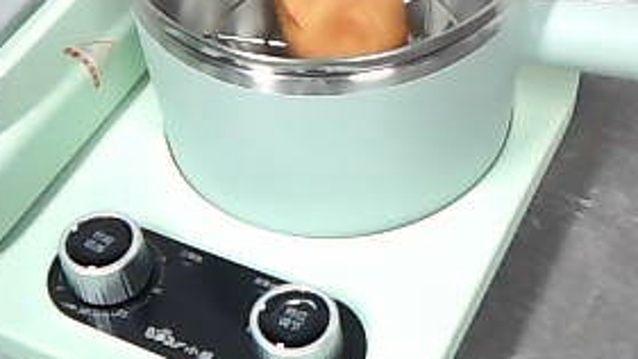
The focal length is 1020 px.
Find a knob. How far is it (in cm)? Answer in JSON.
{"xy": [105, 260], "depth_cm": 38.8}
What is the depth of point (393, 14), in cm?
39.7
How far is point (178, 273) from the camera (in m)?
0.404
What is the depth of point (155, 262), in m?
0.403
